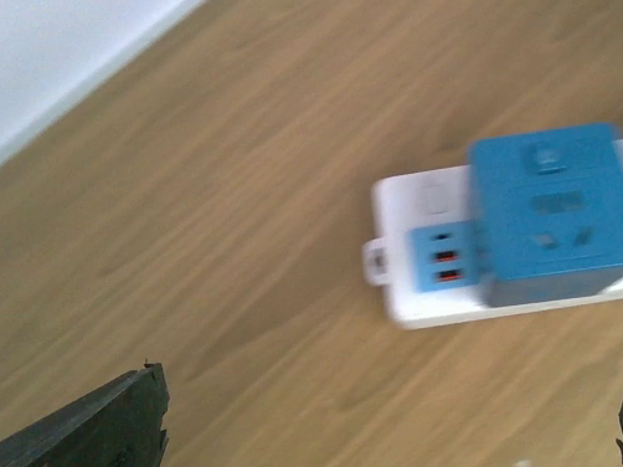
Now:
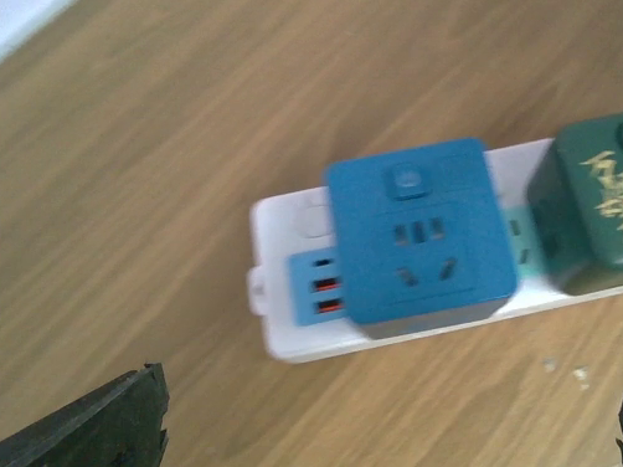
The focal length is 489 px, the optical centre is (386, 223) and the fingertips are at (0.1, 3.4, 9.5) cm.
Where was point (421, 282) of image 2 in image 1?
[558, 246]
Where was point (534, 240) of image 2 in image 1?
out of view
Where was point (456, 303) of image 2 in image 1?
[590, 266]
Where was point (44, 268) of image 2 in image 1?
[178, 233]
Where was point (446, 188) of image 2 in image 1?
[581, 165]
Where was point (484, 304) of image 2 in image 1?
[613, 270]
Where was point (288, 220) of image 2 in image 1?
[410, 197]
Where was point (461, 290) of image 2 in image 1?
[595, 255]
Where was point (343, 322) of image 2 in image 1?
[461, 290]
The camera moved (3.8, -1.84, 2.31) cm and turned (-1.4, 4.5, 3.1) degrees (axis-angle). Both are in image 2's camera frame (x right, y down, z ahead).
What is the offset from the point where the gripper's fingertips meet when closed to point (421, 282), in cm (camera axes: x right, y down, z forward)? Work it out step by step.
In image 1: (558, 246)
Lens distortion: small
Corrected for the turn = (558, 246) rotated by (1.4, -4.5, -3.1) degrees = (516, 226)
Shift in x = 516 - 421 = 95 px
Pixels from centre = 516 - 386 = 130 px
Depth = (focal length × move right - pixels from centre × move ahead) / shift = (489 × 3.8 - 130 × 2.31) / 95 = (1858.2 - 300.3) / 95 = 1557.9 / 95 = 16.4 cm
Right of the camera = (x - centre x) × depth / focal length = (421 - 386) × 16.4 / 489 = 1.2 cm
Down from the camera = (y - centre y) × depth / focal length = (282 - 223) × 16.4 / 489 = 2.0 cm
From the fingertips = (right, down, depth) - fingertips = (1.2, 2.0, 16.4) - (0.1, 3.4, 9.5) = (1.1, -1.4, 6.9) cm
Between the fingers? no
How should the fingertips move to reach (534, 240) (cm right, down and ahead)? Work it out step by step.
In image 1: out of view, so can't triangulate
Depth by eye ≈ 21.6 cm
Right of the camera = (x - centre x) × depth / focal length = (534 - 386) × 21.6 / 489 = 6.5 cm
Down from the camera = (y - centre y) × depth / focal length = (240 - 223) × 21.6 / 489 = 0.8 cm
From the fingertips = (right, down, depth) - fingertips = (6.5, 0.8, 21.6) - (0.1, 3.4, 9.5) = (6.4, -2.6, 12.1) cm
Between the fingers? no
